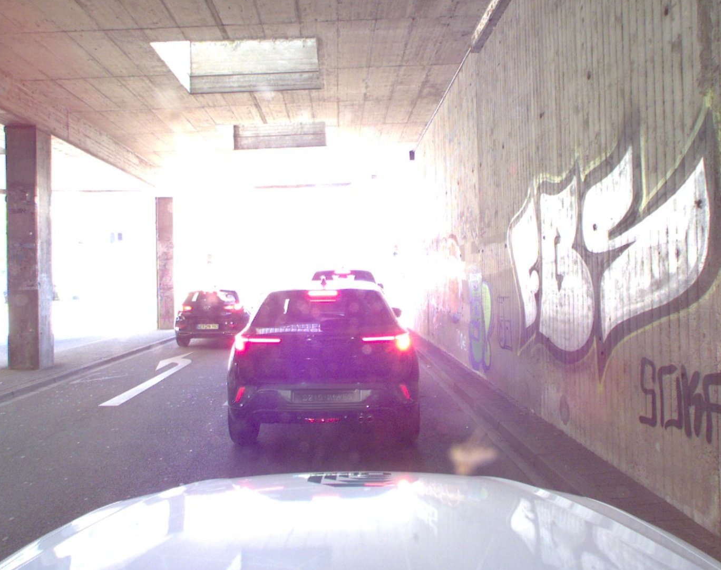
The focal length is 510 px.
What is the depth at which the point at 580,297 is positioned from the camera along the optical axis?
444 centimetres

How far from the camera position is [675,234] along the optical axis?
3.16 meters

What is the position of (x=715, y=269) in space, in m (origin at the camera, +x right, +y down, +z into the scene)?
(1.93, -0.08, 2.86)

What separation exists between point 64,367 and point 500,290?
720 centimetres

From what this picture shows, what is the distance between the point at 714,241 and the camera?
113 inches

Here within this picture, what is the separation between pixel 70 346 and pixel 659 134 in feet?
42.2

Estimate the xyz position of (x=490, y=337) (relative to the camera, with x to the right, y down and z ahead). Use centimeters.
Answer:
(176, 70, 704)

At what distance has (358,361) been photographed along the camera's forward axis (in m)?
4.42

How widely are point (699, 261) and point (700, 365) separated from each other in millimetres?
588

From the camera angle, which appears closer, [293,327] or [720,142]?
[720,142]

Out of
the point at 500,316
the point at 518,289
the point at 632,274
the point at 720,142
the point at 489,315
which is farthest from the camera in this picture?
the point at 489,315

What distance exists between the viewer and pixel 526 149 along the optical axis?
5599 millimetres

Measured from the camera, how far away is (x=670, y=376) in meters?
3.26

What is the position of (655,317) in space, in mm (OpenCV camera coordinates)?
(1911, 209, 3397)

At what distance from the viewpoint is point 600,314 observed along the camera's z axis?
412 cm

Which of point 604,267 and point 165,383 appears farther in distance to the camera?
point 165,383

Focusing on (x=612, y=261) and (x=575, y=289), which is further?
(x=575, y=289)

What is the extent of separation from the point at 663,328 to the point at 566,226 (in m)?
1.53

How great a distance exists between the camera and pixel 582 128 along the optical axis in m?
4.32

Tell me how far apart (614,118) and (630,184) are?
549mm

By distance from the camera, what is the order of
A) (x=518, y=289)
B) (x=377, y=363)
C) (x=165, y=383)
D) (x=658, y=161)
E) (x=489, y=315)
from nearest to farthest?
(x=658, y=161) < (x=377, y=363) < (x=518, y=289) < (x=489, y=315) < (x=165, y=383)

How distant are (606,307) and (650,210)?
86 centimetres

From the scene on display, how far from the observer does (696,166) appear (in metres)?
2.97
